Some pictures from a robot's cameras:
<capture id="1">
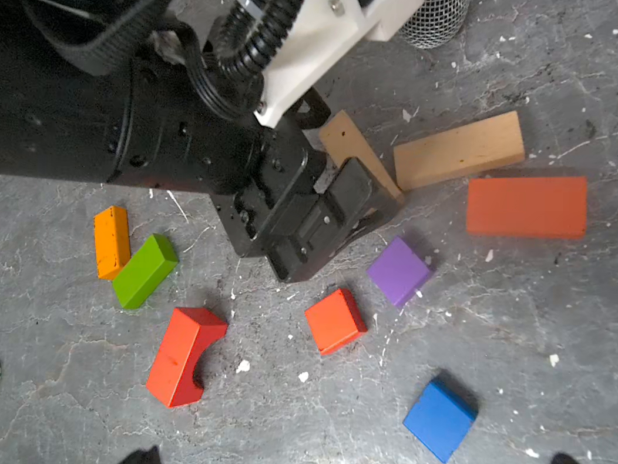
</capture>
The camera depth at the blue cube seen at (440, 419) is 207 millimeters.
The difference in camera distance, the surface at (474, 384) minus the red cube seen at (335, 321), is -36 millimeters.
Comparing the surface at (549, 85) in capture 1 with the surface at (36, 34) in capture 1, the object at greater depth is the surface at (549, 85) in capture 1.
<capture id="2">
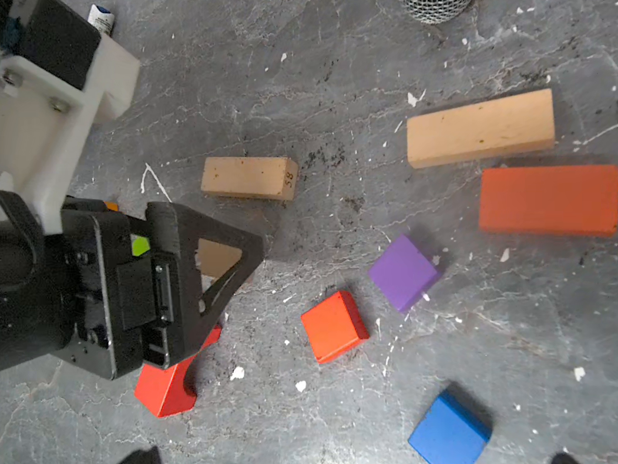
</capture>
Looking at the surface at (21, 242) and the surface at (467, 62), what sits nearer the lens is the surface at (21, 242).
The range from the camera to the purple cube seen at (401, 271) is 212 millimeters.
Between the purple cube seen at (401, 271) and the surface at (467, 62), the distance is 123 millimeters.
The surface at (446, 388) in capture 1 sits 221 millimeters from the camera.
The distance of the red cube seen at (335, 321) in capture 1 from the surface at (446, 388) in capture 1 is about 77 millimeters.
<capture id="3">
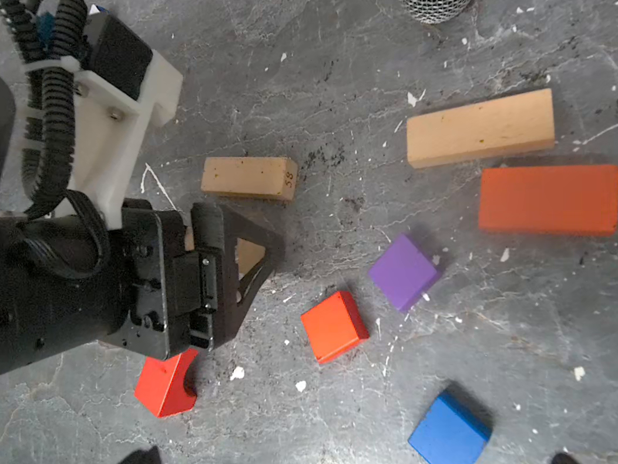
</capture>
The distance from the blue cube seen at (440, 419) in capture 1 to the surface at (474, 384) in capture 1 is 28 millimeters.
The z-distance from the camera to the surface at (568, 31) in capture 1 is 222 millimeters.
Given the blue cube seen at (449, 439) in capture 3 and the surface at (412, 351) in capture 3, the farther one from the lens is the surface at (412, 351) in capture 3.
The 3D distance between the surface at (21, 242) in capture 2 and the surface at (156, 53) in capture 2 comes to 268 millimeters.
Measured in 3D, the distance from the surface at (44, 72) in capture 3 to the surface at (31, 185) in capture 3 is 42 millimeters.
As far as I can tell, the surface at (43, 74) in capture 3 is 171 millimeters from the camera.
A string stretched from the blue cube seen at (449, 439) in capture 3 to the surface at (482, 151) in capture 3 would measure 138 millimeters.
